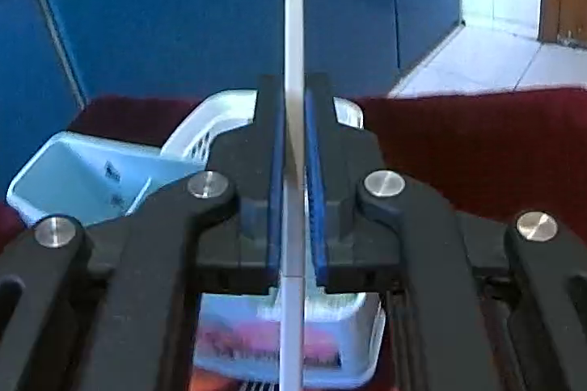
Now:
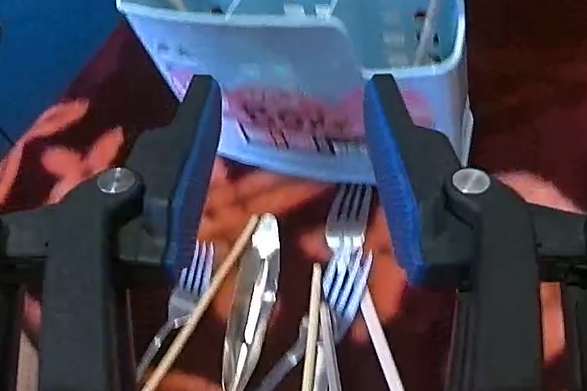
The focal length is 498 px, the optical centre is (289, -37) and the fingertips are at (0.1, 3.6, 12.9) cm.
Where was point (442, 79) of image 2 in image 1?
[346, 323]
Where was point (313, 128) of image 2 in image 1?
[210, 337]
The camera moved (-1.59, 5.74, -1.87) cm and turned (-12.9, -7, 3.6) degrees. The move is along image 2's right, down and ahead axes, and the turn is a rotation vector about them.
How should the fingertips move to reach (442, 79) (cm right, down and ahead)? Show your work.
In image 1: (346, 323)
Lens distortion: too large to triangulate
Estimated depth ≈ 22.4 cm
Right of the camera ≈ 7.3 cm
Down from the camera ≈ 5.5 cm
Offset = (right, down, depth) − fingertips = (7.3, 5.5, 22.4) − (0.1, 3.6, 12.9) = (7.2, 1.9, 9.5) cm
If I closed now, would that point be between the fingertips? no
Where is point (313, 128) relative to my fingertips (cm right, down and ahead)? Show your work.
In image 1: (210, 337)
Lens distortion: too large to triangulate
Estimated depth ≈ 27.3 cm
Right of the camera ≈ 1.4 cm
Down from the camera ≈ 9.4 cm
Offset = (right, down, depth) − fingertips = (1.4, 9.4, 27.3) − (0.1, 3.6, 12.9) = (1.3, 5.8, 14.4) cm
If I closed now, would that point be between the fingertips? no
